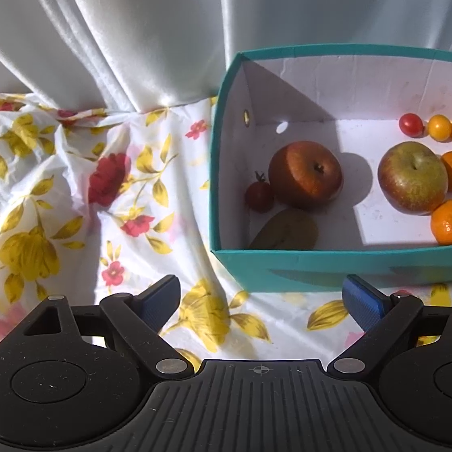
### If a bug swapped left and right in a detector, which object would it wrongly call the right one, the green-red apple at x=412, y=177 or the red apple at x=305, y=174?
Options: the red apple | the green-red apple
the red apple

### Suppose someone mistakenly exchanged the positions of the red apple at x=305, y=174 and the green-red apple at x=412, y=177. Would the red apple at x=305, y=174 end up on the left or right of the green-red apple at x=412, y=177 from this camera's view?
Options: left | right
right

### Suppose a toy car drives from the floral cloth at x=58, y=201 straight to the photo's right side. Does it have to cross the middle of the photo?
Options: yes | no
yes

